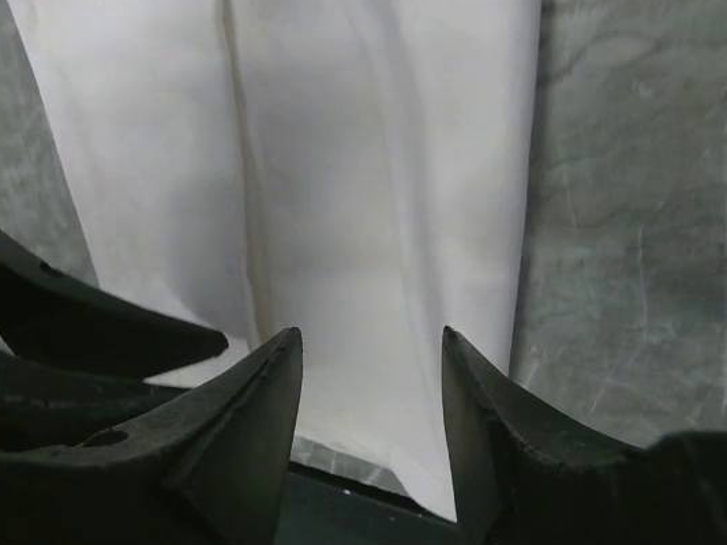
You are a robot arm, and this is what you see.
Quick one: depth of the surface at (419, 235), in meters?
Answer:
about 0.199 m
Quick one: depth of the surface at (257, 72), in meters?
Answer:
about 0.210 m
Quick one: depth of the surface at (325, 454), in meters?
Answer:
about 0.279 m
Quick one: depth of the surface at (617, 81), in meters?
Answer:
about 0.145 m
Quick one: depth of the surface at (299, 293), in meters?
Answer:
about 0.244 m
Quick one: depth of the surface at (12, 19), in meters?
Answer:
about 0.280 m
